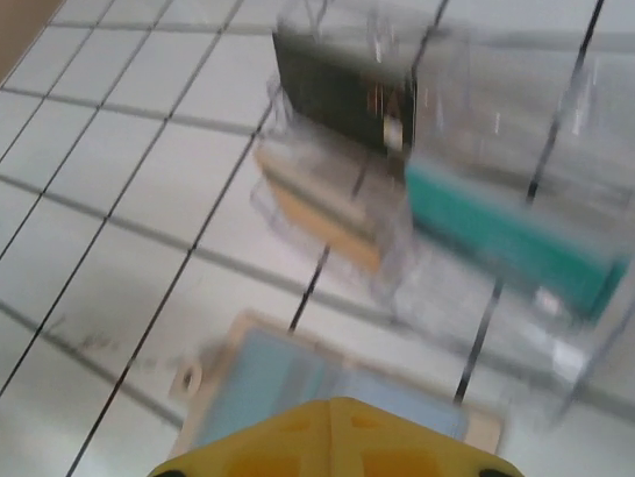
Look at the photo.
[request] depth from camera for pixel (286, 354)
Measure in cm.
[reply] 26 centimeters
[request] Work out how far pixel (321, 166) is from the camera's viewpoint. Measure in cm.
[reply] 31 centimeters
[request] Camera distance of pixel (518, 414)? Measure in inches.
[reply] 8 inches
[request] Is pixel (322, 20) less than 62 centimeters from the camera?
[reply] yes
